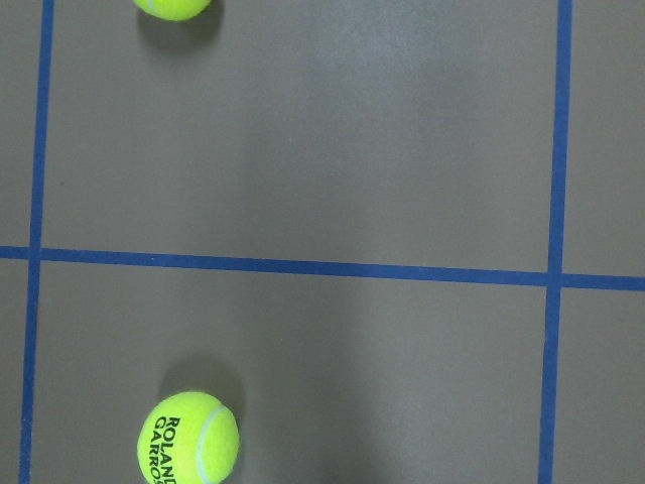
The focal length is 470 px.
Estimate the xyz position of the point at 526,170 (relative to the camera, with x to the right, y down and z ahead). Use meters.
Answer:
(0.149, -0.051, 0.340)

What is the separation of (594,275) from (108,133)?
386mm

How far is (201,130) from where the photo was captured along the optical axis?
1.196 feet

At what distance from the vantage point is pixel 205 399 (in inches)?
12.92

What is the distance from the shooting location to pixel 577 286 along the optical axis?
33.7cm

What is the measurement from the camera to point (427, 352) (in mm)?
348

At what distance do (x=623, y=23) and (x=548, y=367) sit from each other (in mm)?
255

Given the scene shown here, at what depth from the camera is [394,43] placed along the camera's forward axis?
0.35 m

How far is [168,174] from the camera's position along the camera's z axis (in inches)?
14.45

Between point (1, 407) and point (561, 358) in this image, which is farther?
point (1, 407)

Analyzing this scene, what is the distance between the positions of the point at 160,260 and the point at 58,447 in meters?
0.17

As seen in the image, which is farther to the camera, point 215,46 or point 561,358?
point 215,46

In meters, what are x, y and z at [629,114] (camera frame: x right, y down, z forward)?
(0.221, -0.091, 0.333)

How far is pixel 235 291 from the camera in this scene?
14.24 inches

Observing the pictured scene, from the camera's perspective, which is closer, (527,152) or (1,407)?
(527,152)

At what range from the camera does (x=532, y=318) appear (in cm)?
34.0

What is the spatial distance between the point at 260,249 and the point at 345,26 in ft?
0.60

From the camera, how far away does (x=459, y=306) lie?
34.5cm

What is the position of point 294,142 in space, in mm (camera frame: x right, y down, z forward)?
(-21, -75, 357)

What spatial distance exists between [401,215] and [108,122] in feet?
0.80

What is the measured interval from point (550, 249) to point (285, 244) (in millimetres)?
196
